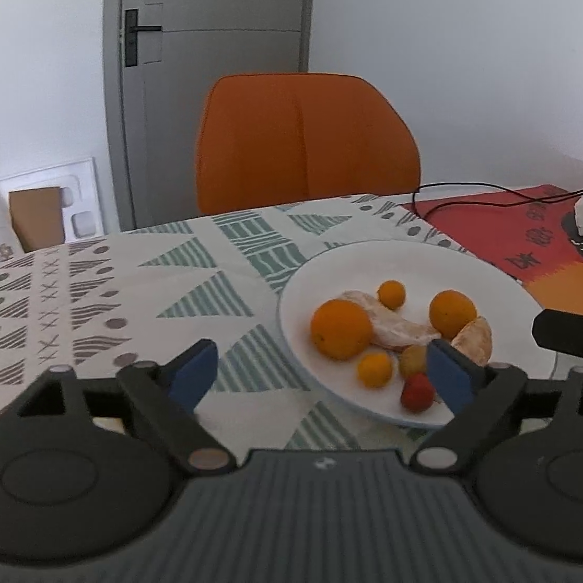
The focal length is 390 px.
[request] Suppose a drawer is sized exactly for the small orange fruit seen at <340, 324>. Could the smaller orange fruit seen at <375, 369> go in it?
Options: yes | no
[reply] yes
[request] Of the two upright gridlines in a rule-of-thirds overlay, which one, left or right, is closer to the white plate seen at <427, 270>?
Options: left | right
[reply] right
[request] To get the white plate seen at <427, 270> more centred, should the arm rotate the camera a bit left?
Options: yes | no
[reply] no
